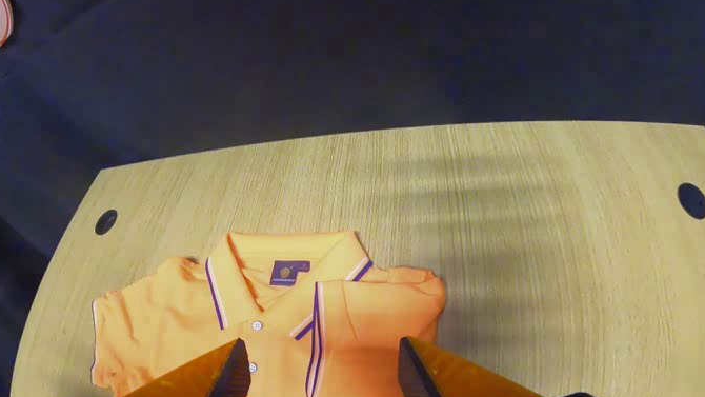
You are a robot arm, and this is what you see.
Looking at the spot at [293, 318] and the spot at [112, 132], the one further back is the spot at [112, 132].
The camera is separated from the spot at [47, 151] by 48cm.
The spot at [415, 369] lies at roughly 11cm from the camera.
